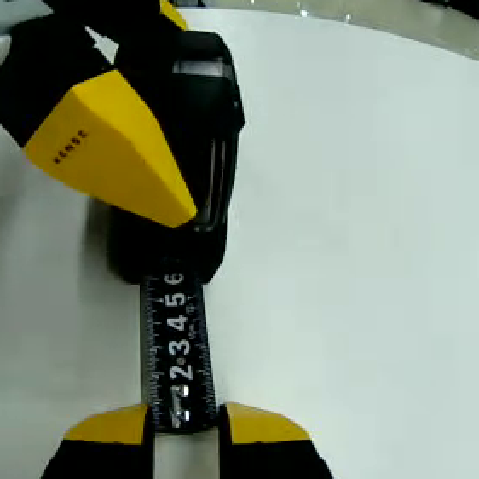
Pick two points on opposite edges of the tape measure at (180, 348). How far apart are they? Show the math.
True size ≈ 2.5 cm
Edges: (141, 354), (209, 345)
Apparent size = √((209 - 141)² + (354 - 345)²) = 69 px
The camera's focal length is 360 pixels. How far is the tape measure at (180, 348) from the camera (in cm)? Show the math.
Depth = focal length × true size / apparent size = 360 × 2.5 / 69 = 13.0 cm
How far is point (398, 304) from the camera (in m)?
0.15
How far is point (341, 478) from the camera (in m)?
0.11
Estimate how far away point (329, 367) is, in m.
0.14
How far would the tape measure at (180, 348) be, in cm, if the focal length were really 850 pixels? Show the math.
Depth = focal length × true size / apparent size = 850 × 2.5 / 69 = 30.8 cm
